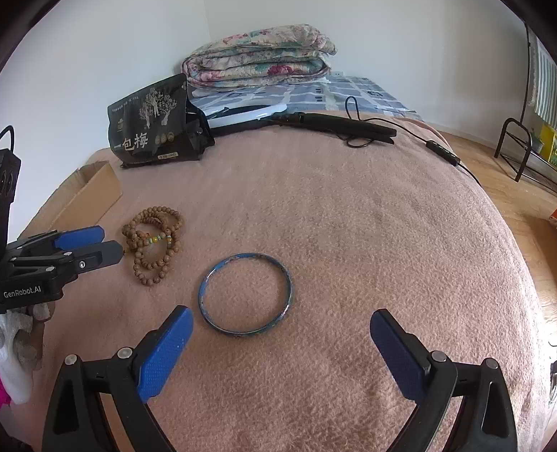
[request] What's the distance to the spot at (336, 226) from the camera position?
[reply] The depth is 19.4cm.
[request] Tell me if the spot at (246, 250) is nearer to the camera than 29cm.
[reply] yes
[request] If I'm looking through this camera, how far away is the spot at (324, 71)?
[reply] Estimated at 84.0cm.
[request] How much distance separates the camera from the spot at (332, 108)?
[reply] 51.8cm.
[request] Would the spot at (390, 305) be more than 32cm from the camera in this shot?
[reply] no
